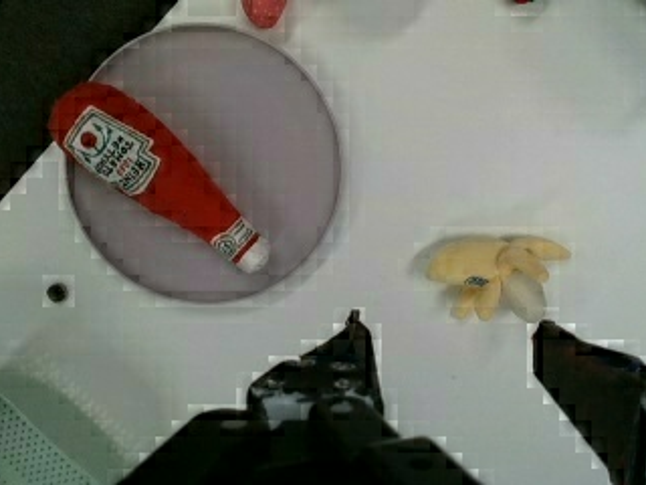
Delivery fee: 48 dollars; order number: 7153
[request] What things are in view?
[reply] In view are a red ketchup bottle, a round grey plate, a yellow plush-like object, part of a pale green perforated container, a partly visible red object and black gripper fingers.
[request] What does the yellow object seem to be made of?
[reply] Soft fabric, like plush
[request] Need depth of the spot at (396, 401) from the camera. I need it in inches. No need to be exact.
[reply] 23 in
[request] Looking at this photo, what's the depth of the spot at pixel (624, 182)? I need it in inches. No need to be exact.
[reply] 23 in
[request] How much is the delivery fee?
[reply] The delivery fee is 48 dollars.
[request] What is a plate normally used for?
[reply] A plate is normally used for holding or serving food.
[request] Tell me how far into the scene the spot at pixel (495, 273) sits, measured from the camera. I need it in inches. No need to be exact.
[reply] 22 in
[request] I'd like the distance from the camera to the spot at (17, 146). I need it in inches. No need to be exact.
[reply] 53 in
